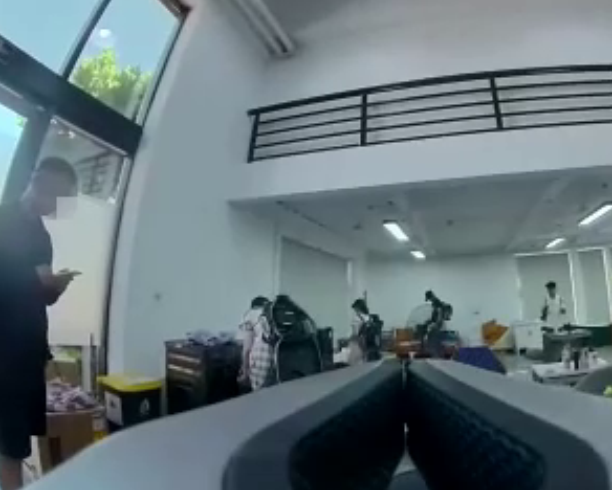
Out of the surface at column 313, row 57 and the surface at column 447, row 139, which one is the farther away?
The surface at column 313, row 57.
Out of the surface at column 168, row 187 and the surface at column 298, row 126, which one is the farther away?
The surface at column 298, row 126.
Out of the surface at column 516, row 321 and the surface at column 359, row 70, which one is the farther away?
The surface at column 516, row 321.
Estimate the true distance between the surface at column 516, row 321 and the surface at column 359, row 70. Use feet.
17.1 feet.
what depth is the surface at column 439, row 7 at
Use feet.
10.0 feet.
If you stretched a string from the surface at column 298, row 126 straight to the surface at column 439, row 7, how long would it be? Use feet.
7.8 feet.
